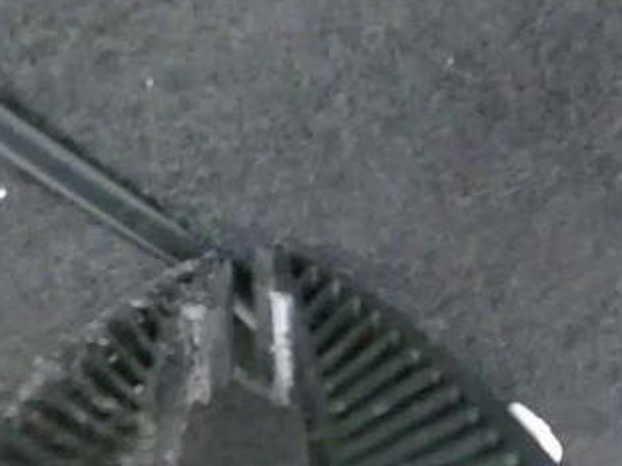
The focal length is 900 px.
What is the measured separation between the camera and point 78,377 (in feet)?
0.333

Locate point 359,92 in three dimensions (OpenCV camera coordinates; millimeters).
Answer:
(7, -19, 120)

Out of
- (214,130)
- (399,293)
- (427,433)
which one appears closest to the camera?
(427,433)

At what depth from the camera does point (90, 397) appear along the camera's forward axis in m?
0.099

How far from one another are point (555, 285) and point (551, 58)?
38mm

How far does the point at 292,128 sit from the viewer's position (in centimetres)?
12.0

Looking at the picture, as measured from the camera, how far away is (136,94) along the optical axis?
113 millimetres

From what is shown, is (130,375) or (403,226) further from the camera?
(403,226)

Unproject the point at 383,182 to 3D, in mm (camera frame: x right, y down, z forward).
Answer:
(10, -7, 128)

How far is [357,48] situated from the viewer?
11.6 cm

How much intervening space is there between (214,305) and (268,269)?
10 mm

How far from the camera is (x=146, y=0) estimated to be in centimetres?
10.7

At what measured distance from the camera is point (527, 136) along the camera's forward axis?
129 mm

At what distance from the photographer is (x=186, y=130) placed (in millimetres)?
117

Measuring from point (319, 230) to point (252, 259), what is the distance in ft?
0.034

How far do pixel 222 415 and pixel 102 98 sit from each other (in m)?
0.057

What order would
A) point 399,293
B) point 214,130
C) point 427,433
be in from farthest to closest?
point 399,293 > point 214,130 > point 427,433

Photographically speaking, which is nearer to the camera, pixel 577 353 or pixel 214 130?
pixel 214 130

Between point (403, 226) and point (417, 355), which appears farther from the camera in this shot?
point (403, 226)

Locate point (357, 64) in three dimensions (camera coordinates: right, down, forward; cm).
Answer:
(0.6, -2.2, 11.8)

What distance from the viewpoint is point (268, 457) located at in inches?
5.93

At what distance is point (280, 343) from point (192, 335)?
0.039 feet
